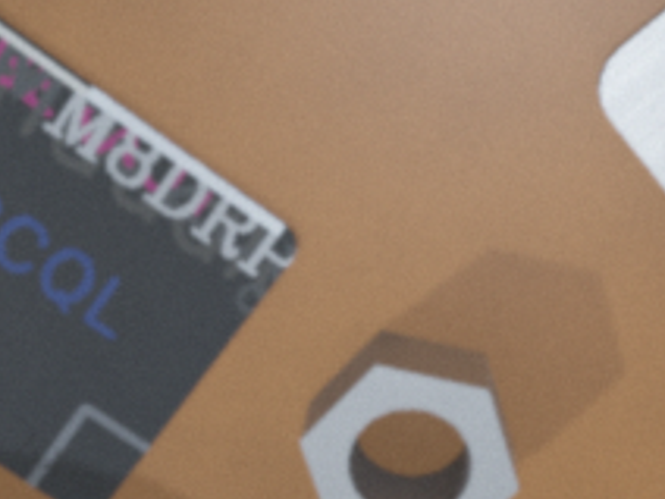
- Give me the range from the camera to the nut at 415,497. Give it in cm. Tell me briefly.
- Seen from the camera, the nut at 415,497 lies at a depth of 18.2cm.
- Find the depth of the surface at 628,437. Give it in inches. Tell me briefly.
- The range from the camera to the surface at 628,437 is 7.3in.
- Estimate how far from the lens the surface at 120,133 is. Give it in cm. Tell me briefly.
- Relative to the camera, the surface at 120,133 sits at a depth of 17.7cm.
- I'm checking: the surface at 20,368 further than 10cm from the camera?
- Yep
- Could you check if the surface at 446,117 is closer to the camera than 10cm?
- Nope
